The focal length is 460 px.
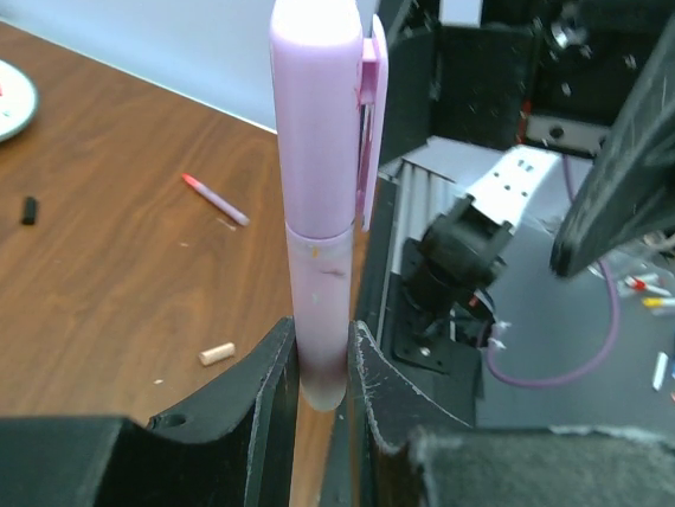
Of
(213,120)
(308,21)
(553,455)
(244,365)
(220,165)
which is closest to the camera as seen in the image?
(553,455)

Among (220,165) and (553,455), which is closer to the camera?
(553,455)

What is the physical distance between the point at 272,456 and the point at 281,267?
0.465 metres

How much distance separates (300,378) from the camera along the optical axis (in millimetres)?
129

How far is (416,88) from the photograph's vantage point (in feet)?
0.619

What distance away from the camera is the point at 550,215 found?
0.791 m

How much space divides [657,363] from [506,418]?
0.312 m

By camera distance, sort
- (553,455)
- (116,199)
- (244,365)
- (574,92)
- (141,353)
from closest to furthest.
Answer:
(553,455) → (244,365) → (574,92) → (141,353) → (116,199)

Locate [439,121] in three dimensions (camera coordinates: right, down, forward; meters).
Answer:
(0.047, -0.061, 0.212)

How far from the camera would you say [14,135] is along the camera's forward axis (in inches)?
21.17

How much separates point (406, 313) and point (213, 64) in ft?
1.646

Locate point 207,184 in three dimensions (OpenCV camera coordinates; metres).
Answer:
(-0.166, -0.089, 0.595)

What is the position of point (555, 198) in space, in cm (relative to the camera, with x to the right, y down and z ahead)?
(37.0, -9.3, 76.9)

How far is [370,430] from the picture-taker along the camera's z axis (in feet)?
0.224

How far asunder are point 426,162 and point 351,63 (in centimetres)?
74.1

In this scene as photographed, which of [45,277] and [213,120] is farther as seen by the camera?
[213,120]

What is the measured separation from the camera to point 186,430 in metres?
0.065

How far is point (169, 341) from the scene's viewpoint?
0.433 meters

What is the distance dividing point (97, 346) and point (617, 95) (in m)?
0.421

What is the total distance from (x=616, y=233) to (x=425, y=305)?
1.371ft

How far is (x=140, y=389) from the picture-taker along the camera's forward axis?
39.6 centimetres

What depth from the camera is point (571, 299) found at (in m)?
0.683

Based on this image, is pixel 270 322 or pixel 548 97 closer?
pixel 548 97
